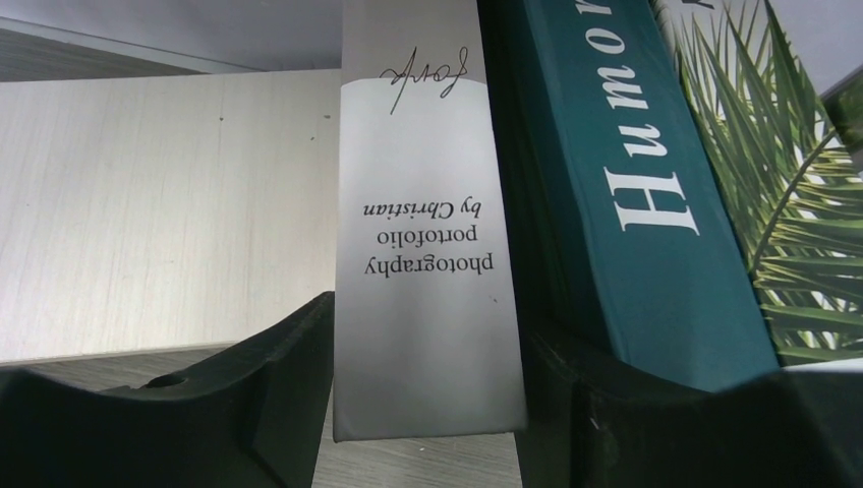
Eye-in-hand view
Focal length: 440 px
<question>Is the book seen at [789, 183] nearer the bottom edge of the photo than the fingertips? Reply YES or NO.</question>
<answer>NO</answer>
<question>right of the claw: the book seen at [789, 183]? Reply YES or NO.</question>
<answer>YES</answer>
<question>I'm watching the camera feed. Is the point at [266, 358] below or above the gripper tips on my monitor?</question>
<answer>below</answer>
